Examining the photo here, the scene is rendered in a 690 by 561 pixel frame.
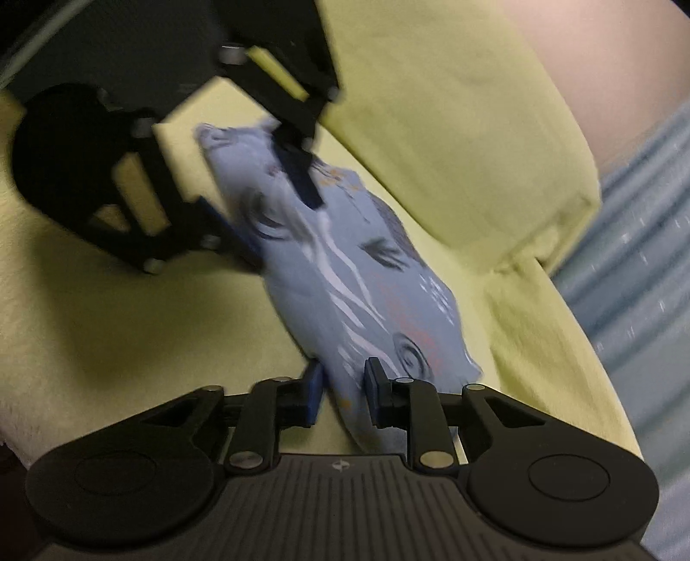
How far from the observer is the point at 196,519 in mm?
39

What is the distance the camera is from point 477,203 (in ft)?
1.714

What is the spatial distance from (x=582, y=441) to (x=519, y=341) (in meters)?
0.524

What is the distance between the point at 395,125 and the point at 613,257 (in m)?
0.587

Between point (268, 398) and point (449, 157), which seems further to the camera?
point (449, 157)

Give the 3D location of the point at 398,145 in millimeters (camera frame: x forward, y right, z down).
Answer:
(478, 85, -245)

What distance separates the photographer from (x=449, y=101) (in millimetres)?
427

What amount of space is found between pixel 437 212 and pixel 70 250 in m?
0.538

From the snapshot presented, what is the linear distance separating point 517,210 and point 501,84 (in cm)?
23.1

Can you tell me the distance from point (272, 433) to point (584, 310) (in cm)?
74.0

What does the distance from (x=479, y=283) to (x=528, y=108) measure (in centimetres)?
36.3

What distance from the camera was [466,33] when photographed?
365 mm

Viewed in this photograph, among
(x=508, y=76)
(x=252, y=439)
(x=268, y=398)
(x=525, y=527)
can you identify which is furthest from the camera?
(x=508, y=76)

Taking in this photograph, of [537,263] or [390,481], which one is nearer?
[390,481]

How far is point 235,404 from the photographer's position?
0.288 ft

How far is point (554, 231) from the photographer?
53.2 centimetres

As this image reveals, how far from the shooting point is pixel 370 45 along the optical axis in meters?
0.387

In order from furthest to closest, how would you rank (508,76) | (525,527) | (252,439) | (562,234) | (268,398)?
(562,234) > (508,76) > (268,398) > (252,439) > (525,527)

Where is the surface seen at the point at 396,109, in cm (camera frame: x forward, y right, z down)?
(44.3, 7.9, -29.5)

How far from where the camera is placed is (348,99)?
0.440 metres

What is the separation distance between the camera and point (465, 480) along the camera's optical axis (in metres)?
0.052

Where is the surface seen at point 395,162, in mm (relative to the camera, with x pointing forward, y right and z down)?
(496, 81, -222)

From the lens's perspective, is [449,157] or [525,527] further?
[449,157]
